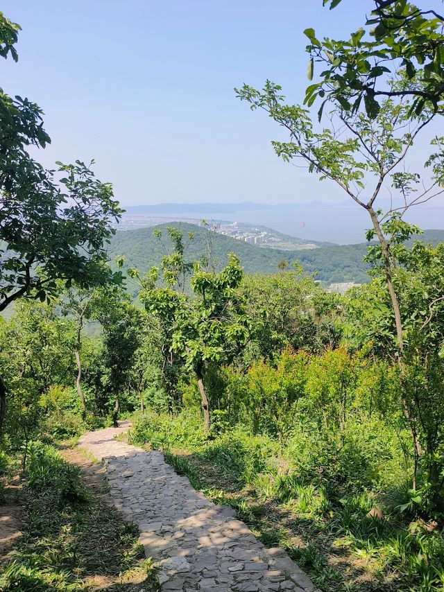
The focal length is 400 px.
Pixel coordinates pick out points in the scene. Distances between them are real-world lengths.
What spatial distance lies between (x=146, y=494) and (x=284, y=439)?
3403 millimetres

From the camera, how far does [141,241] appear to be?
76125 mm

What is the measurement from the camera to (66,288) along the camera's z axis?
463cm

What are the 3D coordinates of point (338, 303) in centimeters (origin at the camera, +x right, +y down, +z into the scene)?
(505, 31, 1725)

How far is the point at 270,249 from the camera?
7781cm

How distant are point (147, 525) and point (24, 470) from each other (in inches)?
139

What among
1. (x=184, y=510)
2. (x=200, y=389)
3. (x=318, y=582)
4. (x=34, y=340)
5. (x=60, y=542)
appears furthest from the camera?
(x=34, y=340)

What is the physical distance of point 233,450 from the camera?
27.4ft

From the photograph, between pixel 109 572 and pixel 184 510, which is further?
pixel 184 510

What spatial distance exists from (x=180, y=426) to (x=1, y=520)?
265 inches

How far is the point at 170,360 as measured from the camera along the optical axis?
18500 millimetres

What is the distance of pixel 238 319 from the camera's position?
9.09 metres

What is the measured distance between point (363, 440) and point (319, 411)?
1.61 metres

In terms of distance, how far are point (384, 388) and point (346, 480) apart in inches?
120

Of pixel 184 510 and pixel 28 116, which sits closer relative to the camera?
pixel 28 116

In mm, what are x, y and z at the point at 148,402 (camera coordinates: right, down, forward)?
(-3971, 5777, 21656)

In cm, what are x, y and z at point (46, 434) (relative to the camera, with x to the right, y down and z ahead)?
(-592, 466, 1343)

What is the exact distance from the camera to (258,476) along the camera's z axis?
671cm

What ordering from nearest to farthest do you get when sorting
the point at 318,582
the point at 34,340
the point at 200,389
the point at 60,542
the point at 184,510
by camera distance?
the point at 318,582
the point at 60,542
the point at 184,510
the point at 200,389
the point at 34,340

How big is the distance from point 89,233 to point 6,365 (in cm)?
1239

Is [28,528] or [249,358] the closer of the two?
[28,528]

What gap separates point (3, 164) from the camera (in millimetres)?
3967

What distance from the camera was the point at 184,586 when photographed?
375cm
